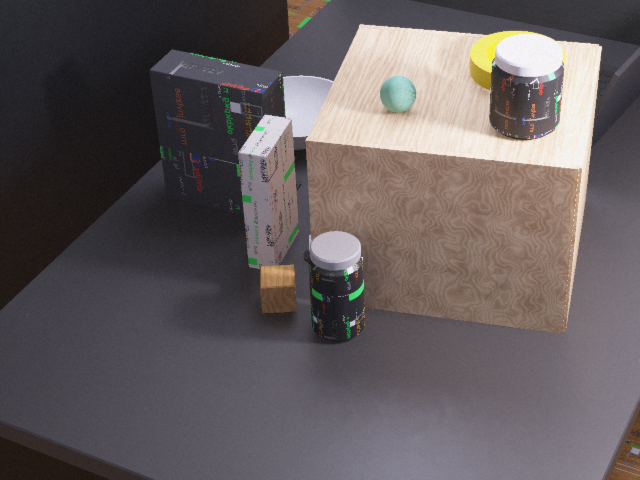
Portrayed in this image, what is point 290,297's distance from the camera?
158.9 centimetres

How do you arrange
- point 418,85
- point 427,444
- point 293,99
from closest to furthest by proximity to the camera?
point 427,444
point 418,85
point 293,99

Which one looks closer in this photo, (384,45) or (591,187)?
(384,45)

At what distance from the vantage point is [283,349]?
1.550 metres

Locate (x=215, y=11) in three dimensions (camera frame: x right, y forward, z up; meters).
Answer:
(-0.177, 2.181, 0.388)

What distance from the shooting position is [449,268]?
5.034ft

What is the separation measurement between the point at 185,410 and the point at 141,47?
29.02 inches

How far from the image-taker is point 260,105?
5.383 feet

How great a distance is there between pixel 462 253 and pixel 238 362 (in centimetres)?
29.7

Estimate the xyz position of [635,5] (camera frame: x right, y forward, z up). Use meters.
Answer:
(0.506, 2.060, 0.376)

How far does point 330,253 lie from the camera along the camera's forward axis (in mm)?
1490

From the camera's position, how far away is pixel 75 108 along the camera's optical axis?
1890 mm

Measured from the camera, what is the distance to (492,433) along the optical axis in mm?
1427

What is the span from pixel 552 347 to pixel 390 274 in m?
0.212

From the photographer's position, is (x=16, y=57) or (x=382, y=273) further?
(x=16, y=57)

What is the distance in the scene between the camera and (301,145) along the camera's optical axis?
6.060 feet

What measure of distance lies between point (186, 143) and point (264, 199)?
19.4cm
